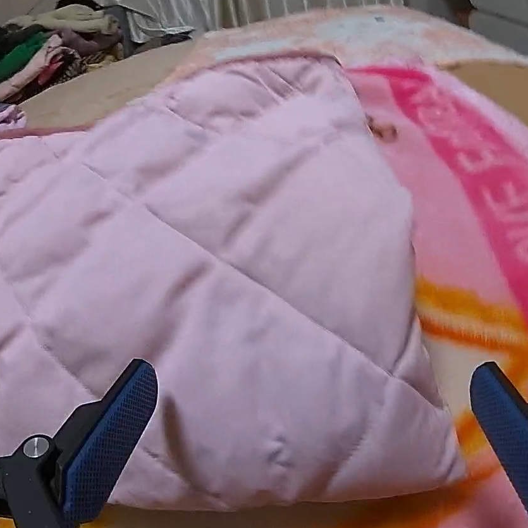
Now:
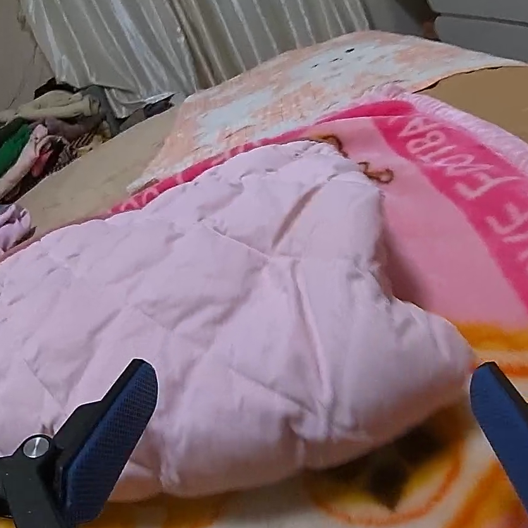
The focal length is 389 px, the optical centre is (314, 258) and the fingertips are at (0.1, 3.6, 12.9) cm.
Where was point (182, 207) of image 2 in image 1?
[183, 131]
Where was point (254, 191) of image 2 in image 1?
[257, 125]
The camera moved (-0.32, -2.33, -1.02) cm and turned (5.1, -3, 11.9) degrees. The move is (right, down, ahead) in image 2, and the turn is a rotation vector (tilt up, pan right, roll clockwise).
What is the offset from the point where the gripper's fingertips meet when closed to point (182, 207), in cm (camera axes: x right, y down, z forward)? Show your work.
Same point in image 1: (183, 131)
Lens distortion: too large to triangulate
Depth by eye ≈ 28.6 cm
Right of the camera ≈ -10.2 cm
Down from the camera ≈ -4.0 cm
From the fingertips = (right, down, depth) - fingertips = (-10.2, -4.0, 28.6) - (0.1, 3.6, 12.9) = (-10.3, -7.6, 15.7) cm
Would closing now pinch that exact spot? no
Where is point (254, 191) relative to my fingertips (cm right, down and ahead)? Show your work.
Same point in image 1: (257, 125)
Lens distortion: too large to triangulate
Depth by eye ≈ 27.4 cm
Right of the camera = (x - centre x) * depth / focal length = (254 - 314) * 27.4 / 389 = -4.2 cm
Down from the camera = (y - centre y) * depth / focal length = (191 - 258) * 27.4 / 389 = -4.7 cm
From the fingertips = (right, down, depth) - fingertips = (-4.2, -4.7, 27.4) - (0.1, 3.6, 12.9) = (-4.3, -8.3, 14.5) cm
Would closing now pinch that exact spot? no
